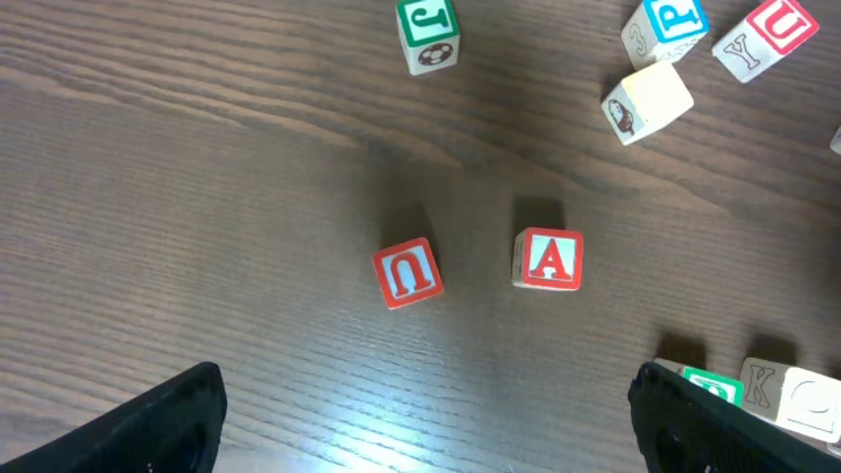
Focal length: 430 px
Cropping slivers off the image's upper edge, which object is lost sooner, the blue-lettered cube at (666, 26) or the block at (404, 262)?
the blue-lettered cube
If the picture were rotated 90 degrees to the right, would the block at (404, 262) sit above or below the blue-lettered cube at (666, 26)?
above
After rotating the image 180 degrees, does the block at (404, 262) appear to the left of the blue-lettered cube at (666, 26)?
no
